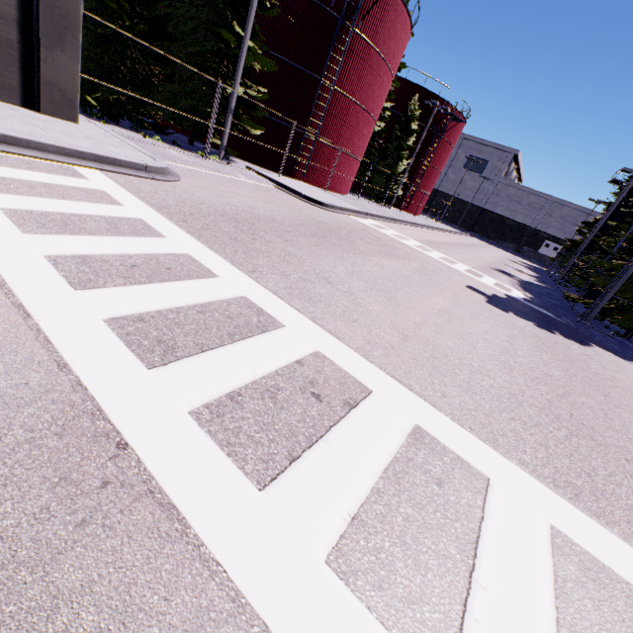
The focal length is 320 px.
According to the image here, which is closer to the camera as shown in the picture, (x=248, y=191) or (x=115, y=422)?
(x=115, y=422)

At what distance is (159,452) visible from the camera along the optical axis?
214 cm

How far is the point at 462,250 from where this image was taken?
2403 centimetres

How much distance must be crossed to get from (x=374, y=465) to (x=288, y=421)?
0.83 metres

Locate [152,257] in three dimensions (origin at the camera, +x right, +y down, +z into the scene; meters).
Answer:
(-2.36, -0.85, 4.55)

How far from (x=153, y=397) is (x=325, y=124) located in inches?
926

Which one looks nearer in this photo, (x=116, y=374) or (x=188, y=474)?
(x=188, y=474)

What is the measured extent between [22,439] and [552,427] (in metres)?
5.84

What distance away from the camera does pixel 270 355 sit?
3553 millimetres

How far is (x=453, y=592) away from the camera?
205 centimetres

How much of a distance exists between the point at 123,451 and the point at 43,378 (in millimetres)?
879

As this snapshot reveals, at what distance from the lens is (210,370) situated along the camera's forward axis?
3.00m

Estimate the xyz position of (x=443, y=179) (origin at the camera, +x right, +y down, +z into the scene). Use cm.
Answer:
(2645, -2851, 6588)

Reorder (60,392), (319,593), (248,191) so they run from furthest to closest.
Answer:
(248,191), (60,392), (319,593)

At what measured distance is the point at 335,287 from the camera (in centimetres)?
633

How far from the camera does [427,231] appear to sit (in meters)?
27.5

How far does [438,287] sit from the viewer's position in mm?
9828

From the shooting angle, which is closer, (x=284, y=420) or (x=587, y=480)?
(x=284, y=420)

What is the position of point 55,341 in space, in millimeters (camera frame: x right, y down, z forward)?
(-2162, 209, 2625)

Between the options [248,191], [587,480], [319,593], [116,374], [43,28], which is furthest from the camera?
[248,191]

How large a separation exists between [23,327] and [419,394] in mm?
4084

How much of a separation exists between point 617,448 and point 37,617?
262 inches

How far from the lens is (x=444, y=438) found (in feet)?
11.2
